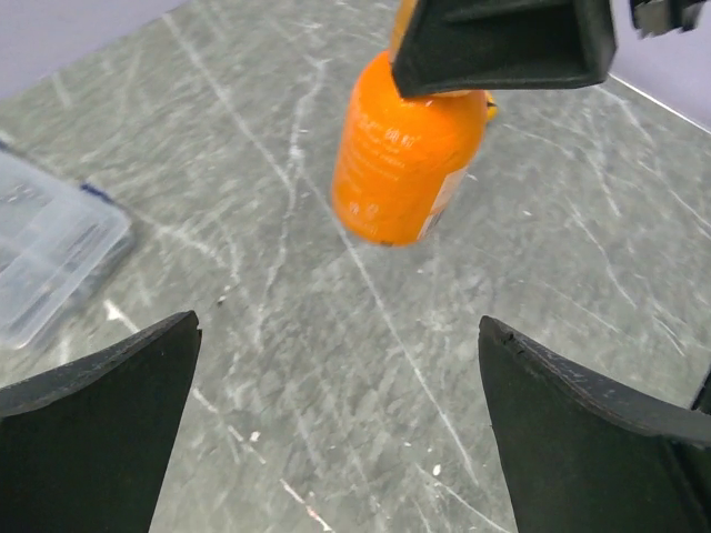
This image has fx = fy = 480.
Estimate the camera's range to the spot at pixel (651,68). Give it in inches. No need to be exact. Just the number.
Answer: 24
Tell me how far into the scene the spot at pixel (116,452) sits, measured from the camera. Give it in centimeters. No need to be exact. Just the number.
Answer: 10
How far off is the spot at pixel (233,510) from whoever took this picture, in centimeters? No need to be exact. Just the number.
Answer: 34
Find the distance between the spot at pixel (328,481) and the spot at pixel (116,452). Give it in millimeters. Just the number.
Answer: 288
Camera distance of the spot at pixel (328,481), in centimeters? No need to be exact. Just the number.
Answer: 36
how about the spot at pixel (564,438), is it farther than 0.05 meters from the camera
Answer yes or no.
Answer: Yes.
